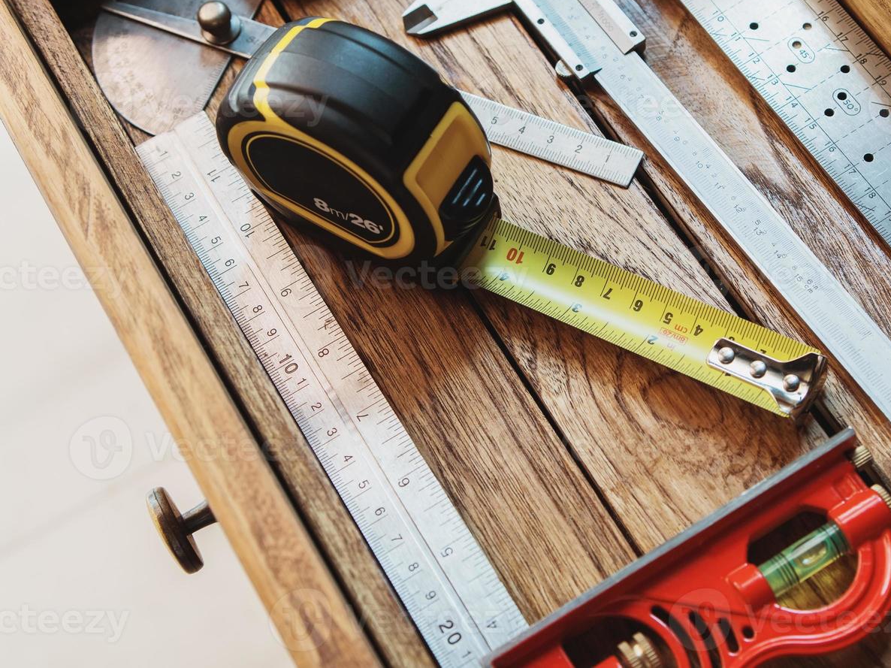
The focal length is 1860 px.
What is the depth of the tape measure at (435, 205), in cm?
58.7
